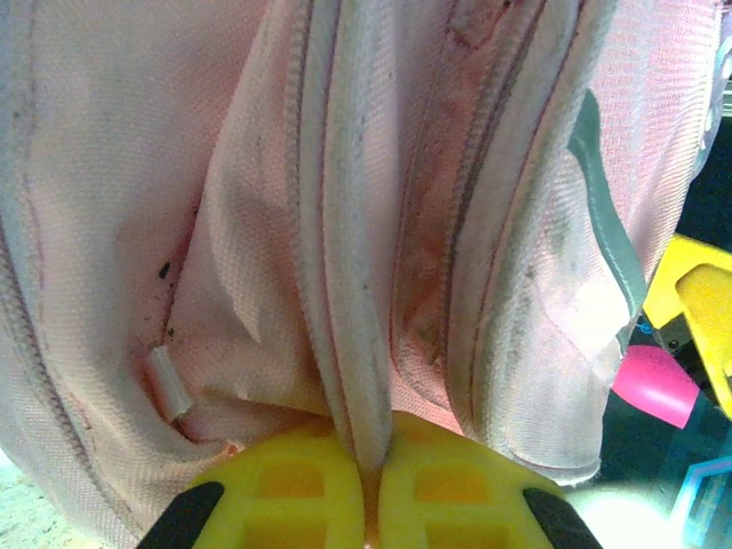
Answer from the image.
### Estimate depth: the student bag at column 355, row 230. Use cm. Leave out the unit.
7.1

### Distance from camera to the surface at column 517, row 267: does it exceed 4 cm? (Y/N)
Y

### What's the depth to the surface at column 509, row 205? Use cm. Leave out the unit.
7.7

